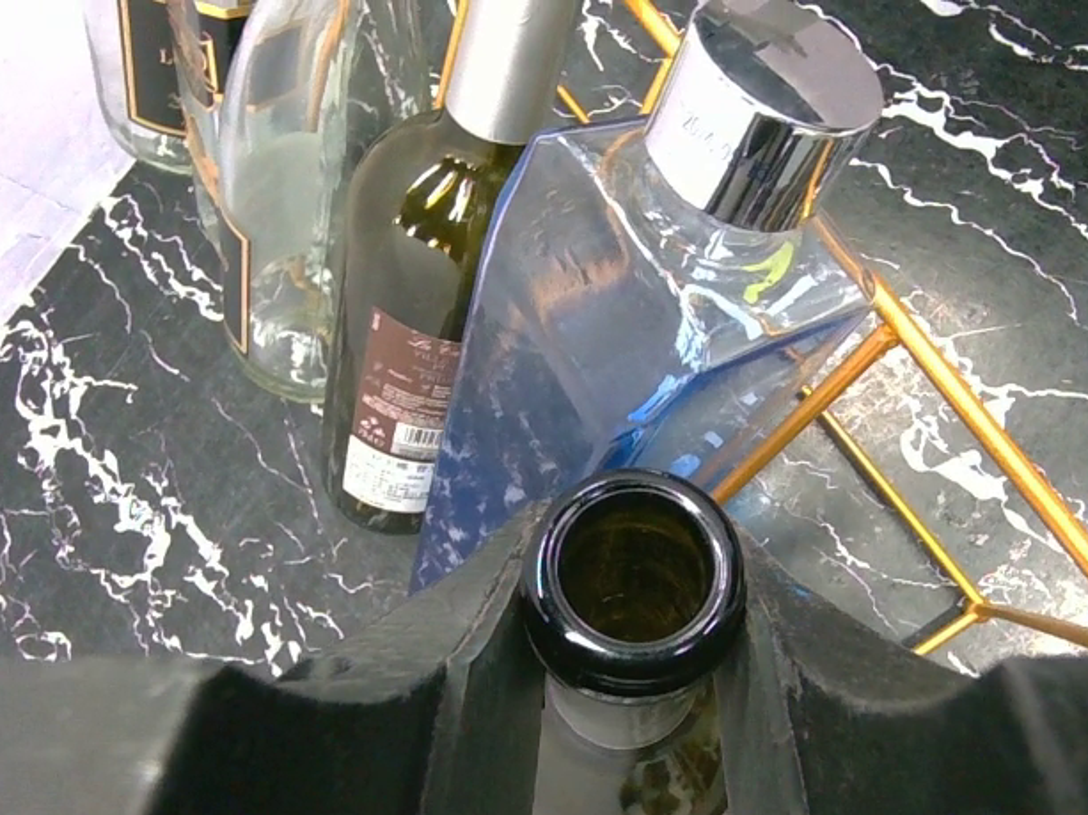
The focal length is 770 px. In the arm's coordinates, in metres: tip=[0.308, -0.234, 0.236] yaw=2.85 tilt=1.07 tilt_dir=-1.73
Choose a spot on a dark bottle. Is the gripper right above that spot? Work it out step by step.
Dark bottle: at (632, 585)
Spot straight below the gripper: (630, 525)
Offset right in the image ≈ 0.007 m
Offset up in the image ≈ -0.012 m
Image right, in the arm's axes = (cos(yaw), sin(yaw)) = (cos(2.85), sin(2.85)) = (-0.958, 0.287)
Image up, in the arm's axes = (-sin(yaw), cos(yaw)) = (-0.287, -0.958)
Move = offset right × image right + offset up × image up = 0.007 × (-0.958, 0.287) + (-0.012) × (-0.287, -0.958) = (-0.003, 0.014) m
Goal = tip + move = (0.308, -0.234) + (-0.003, 0.014) = (0.305, -0.220) m
Distance to move = √((-0.003)² + 0.014²) = 0.014 m
Lined up (within 0.02 m)? 0.014 < 0.02, so yes
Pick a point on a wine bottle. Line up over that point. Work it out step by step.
Wine bottle: at (433, 169)
Spot straight below the gripper: (630, 525)
Offset right in the image ≈ -0.072 m
Offset up in the image ≈ 0.107 m
Image right, in the arm's axes = (cos(yaw), sin(yaw)) = (cos(2.85), sin(2.85)) = (-0.958, 0.287)
Image up, in the arm's axes = (-sin(yaw), cos(yaw)) = (-0.287, -0.958)
Move = offset right × image right + offset up × image up = -0.072 × (-0.958, 0.287) + 0.107 × (-0.287, -0.958) = (0.038, -0.123) m
Goal = tip + move = (0.308, -0.234) + (0.038, -0.123) = (0.346, -0.357) m
Distance to move = √(0.038² + (-0.123)²) = 0.129 m
Lined up before moving (within 0.02 m)? 0.129 ≥ 0.02, so no
